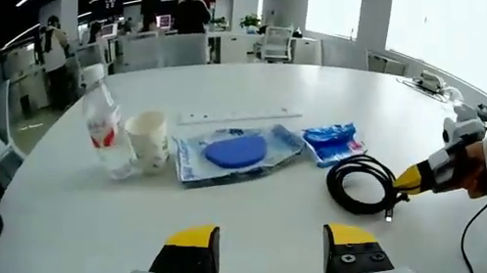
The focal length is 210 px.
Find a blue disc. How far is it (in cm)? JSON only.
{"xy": [233, 153], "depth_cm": 33.5}
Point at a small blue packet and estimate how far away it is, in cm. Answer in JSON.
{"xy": [331, 143], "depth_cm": 38.2}
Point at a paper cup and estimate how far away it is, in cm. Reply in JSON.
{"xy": [153, 120], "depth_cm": 29.0}
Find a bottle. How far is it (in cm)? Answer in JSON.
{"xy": [110, 140], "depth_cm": 22.3}
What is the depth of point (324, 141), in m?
0.37
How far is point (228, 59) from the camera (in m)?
2.96
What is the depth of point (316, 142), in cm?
36.5
